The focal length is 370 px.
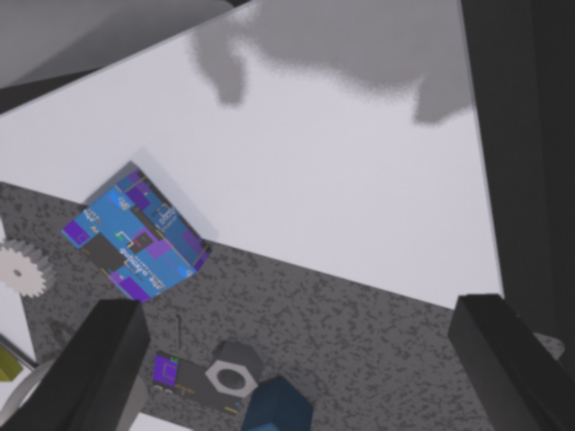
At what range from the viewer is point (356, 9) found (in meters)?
0.178

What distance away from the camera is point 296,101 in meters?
0.205

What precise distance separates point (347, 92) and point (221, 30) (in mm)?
73

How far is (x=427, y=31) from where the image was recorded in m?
0.177

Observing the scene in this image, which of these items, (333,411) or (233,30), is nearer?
(233,30)

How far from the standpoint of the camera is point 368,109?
199 millimetres

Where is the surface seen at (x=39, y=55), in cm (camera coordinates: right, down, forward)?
(-25.5, -16.5, 38.5)

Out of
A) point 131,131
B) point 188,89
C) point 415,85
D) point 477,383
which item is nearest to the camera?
point 477,383

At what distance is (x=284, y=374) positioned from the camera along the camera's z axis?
1.033 feet

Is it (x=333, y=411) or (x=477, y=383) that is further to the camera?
(x=333, y=411)

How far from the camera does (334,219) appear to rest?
235mm

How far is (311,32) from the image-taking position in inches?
7.37

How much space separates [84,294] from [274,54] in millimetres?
256

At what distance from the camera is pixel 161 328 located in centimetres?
31.9

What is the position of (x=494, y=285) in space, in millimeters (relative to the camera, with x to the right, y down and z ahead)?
(129, 43, 233)

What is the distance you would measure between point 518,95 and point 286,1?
89.8 cm

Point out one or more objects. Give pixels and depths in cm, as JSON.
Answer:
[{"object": "box", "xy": [137, 239], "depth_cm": 24.1}, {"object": "pen", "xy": [17, 354], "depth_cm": 37.7}, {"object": "card", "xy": [191, 383], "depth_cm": 34.7}, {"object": "gear", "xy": [25, 268], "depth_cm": 30.1}, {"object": "nut", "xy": [238, 362], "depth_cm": 29.2}, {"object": "block", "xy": [278, 409], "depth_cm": 29.2}]
